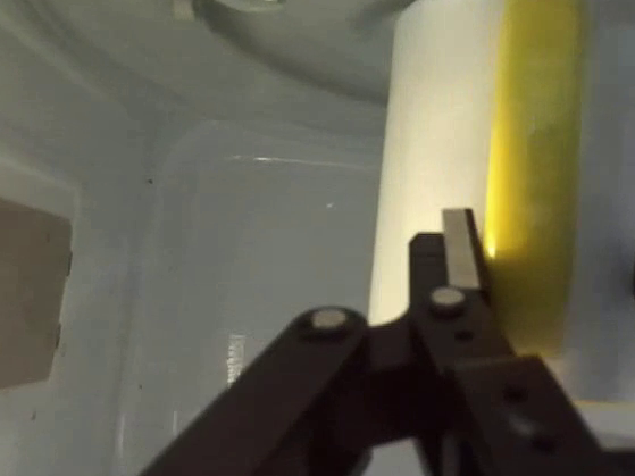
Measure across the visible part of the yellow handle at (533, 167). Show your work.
True span ~ 1.9 cm
Endpoints: (489, 164), (577, 170)
Apparent span = sqrt((577 - 489)**2 + (170 - 164)**2) = 88 px
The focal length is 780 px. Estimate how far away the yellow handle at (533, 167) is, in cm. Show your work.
Depth = focal length * true span / apparent span = 780 * 1.9 / 88 = 16.8 cm
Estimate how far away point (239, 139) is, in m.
0.367
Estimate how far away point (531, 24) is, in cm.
17.6
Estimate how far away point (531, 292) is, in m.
0.165
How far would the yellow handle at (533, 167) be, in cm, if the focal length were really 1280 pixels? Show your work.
Depth = focal length * true span / apparent span = 1280 * 1.9 / 88 = 27.6 cm
